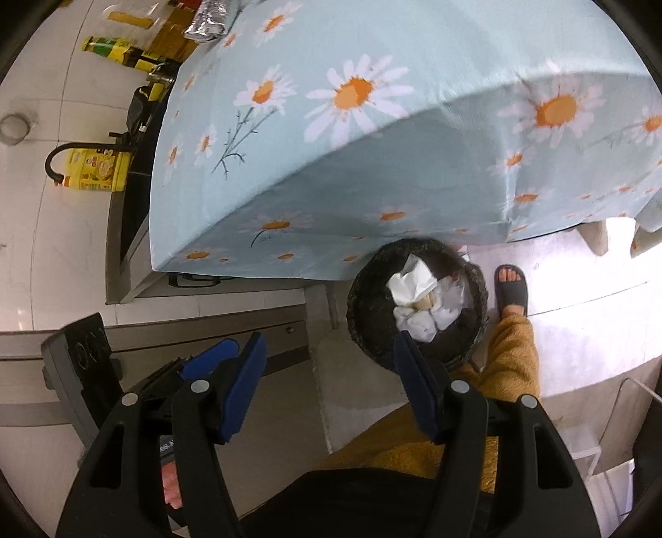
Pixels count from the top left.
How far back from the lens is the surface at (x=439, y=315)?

Roughly 45 centimeters.

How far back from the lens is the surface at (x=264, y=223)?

Roughly 19 centimeters.

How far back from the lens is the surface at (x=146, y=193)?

Roughly 58 centimeters.

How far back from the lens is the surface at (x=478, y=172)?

Roughly 13 centimeters.

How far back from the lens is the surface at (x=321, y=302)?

Roughly 117 centimeters.

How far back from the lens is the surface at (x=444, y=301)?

Roughly 44 centimeters.

